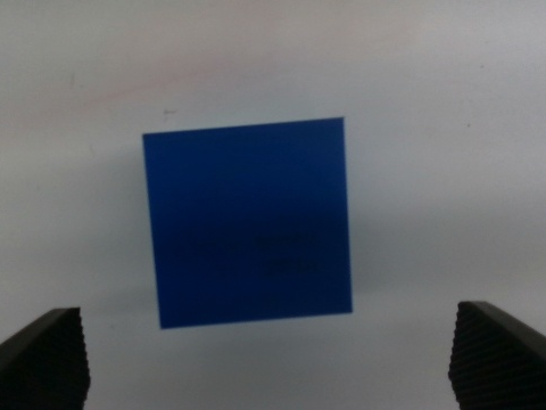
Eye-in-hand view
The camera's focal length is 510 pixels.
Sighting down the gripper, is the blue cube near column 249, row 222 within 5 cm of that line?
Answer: Yes
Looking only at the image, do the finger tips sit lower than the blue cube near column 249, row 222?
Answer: Yes
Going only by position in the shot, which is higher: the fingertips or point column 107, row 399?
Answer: The fingertips
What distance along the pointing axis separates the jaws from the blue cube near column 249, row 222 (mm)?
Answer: Roughly 18 mm
